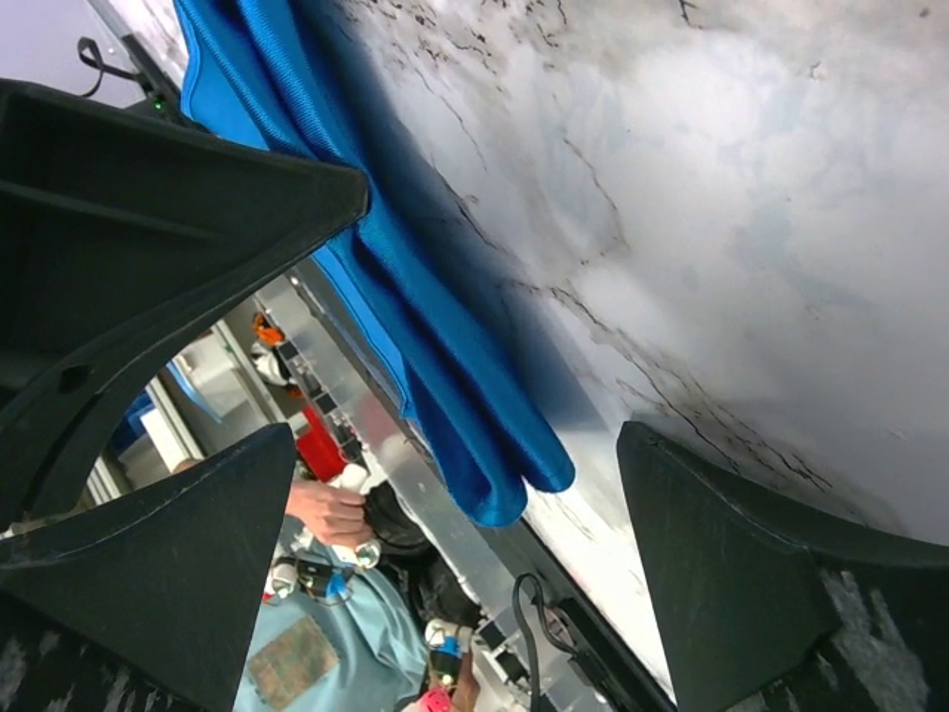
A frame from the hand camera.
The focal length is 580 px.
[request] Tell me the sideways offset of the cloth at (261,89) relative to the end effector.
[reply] Probably 2.0 inches left.
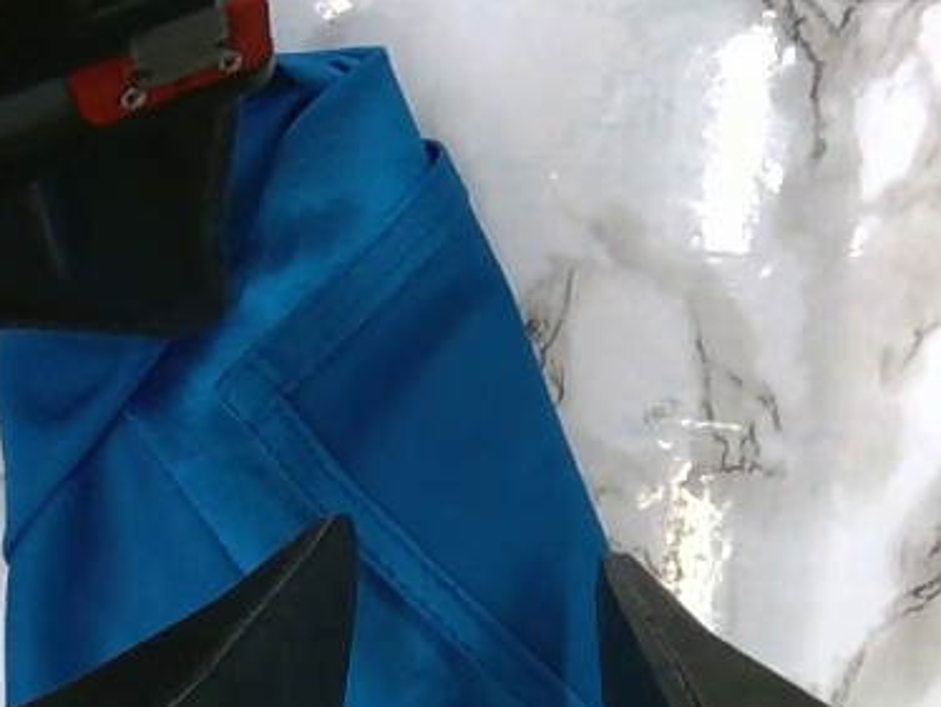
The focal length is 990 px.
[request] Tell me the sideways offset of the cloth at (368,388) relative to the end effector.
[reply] Probably 0.7 inches left.
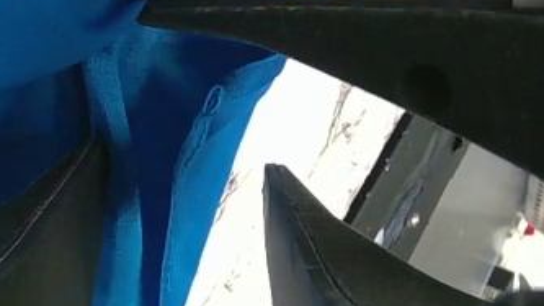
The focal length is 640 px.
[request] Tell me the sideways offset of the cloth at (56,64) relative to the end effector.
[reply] Probably 1.0 inches left.
